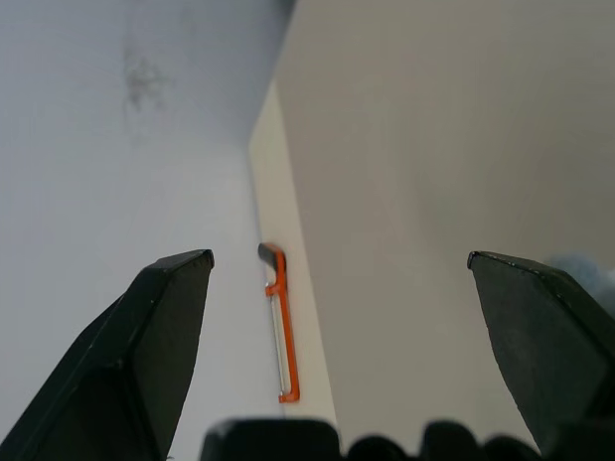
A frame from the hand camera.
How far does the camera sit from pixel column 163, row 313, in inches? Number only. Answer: 2.7
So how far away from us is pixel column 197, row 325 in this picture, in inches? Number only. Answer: 3.6
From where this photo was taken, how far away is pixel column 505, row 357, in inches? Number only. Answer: 3.4
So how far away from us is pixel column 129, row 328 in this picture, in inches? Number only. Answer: 2.5
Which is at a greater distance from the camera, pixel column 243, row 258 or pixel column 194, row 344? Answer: pixel column 243, row 258
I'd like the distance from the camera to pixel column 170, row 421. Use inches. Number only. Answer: 2.9
